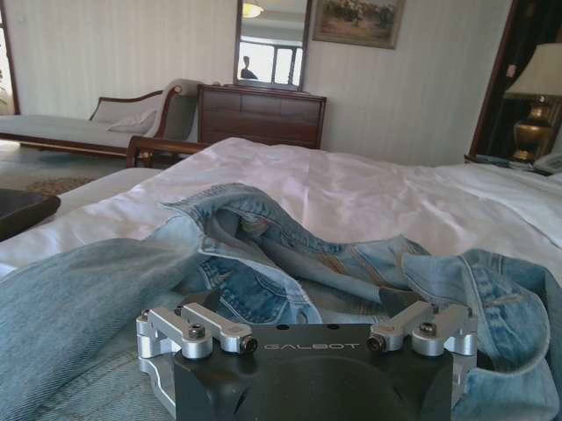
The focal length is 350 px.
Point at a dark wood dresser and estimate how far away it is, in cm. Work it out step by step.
Location: (264, 116)
Edge pixels: (198, 113), (322, 118)
Span in pixels = sqrt((322 - 198)^2 + (118 - 113)^2) = 124 px
Actual span: about 113.0 cm
Depth = focal length * actual span / span in pixels = 350 * 113.0 / 124 = 319.0 cm
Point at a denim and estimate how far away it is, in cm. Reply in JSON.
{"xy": [71, 306], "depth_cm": 25.0}
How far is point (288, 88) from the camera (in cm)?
346.9
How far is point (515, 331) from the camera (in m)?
0.29
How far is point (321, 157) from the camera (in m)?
1.55
